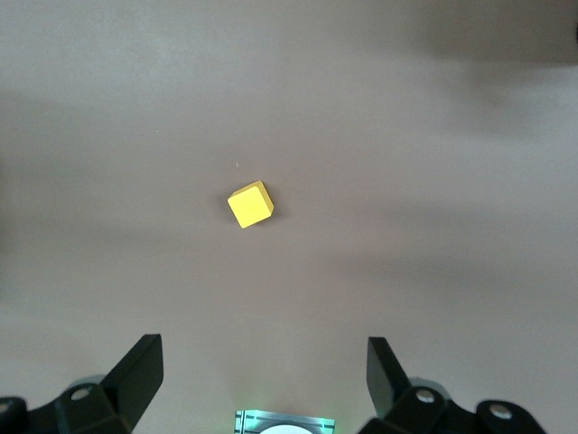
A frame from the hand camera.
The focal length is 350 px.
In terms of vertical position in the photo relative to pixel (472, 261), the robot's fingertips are further down.
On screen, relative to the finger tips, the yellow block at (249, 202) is higher.
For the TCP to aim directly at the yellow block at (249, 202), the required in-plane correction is 2 inches to the left and 2 inches up.
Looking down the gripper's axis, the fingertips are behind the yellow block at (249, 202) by 14 inches.
